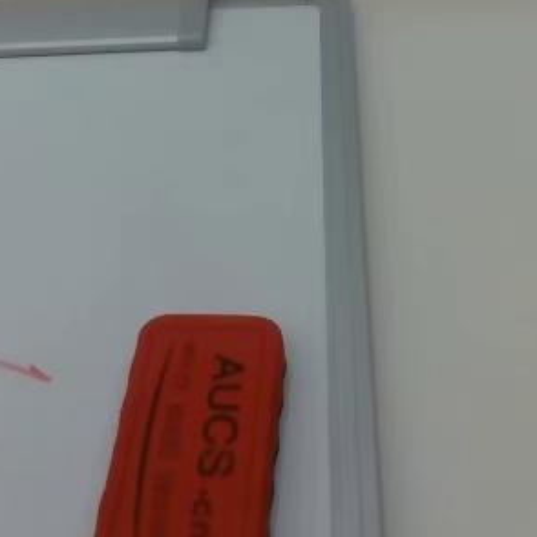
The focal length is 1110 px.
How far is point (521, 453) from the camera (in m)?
0.41
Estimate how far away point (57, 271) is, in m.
0.48
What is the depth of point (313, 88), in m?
0.54
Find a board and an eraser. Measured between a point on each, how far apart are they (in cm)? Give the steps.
Board: at (64, 161), depth ≈ 52.0 cm
Eraser: at (192, 453), depth ≈ 38.6 cm
Difference across the image ≈ 12.4 cm
Depth difference = 52.0 − 38.6 = 13.4 cm
Total distance = √(difference across the image² + depth difference²) = √(12.4² + 13.4²) = 18.3 cm
